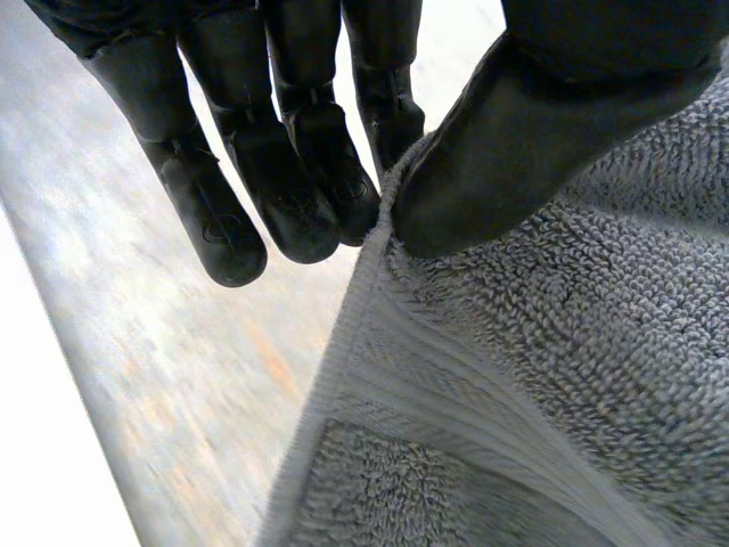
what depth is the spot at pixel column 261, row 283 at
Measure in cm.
Depth: 56.6 centimetres.
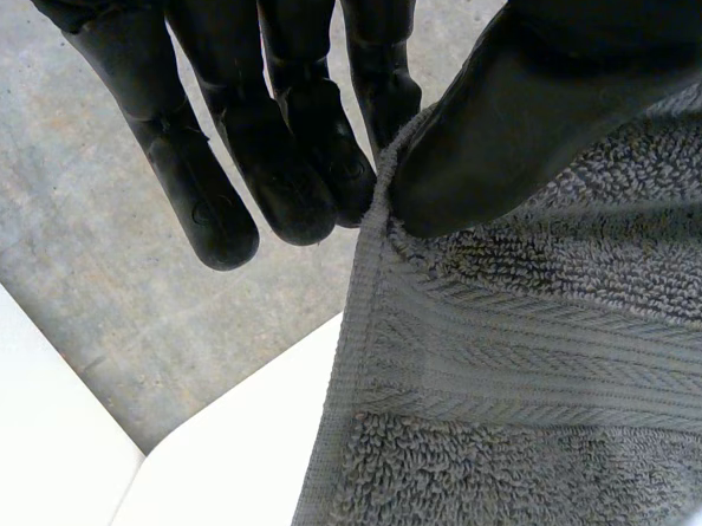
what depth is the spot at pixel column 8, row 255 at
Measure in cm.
Depth: 58.7 centimetres.
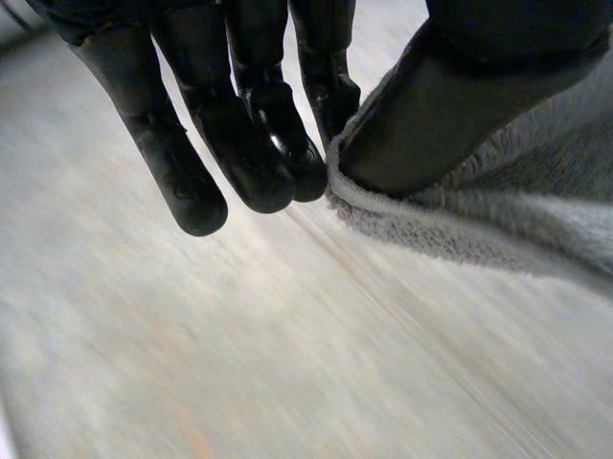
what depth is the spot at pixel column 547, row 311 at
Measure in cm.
Depth: 56.0 centimetres.
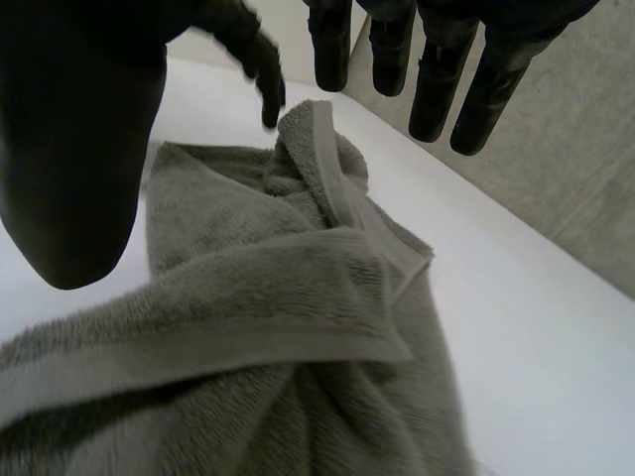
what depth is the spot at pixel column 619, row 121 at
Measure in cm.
Depth: 54.9 centimetres.
